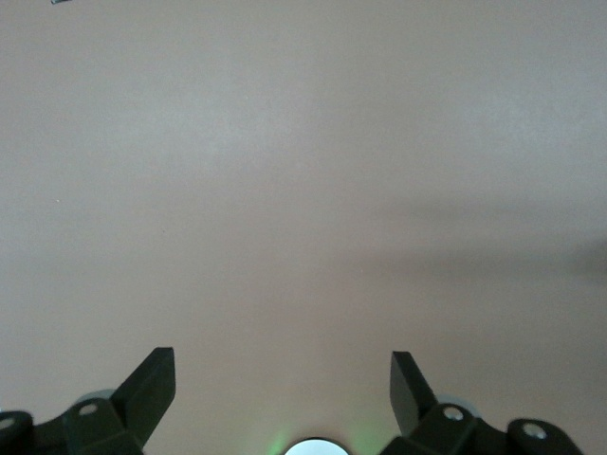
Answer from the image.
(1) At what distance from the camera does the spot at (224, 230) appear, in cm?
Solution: It's 64.9 cm away.
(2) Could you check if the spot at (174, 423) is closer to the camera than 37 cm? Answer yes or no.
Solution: No.
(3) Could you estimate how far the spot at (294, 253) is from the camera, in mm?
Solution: About 649 mm.
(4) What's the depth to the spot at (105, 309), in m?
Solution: 0.692 m from the camera.
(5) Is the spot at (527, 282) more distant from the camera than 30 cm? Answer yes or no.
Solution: Yes.
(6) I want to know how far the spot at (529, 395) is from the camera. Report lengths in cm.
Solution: Maybe 67.7 cm.
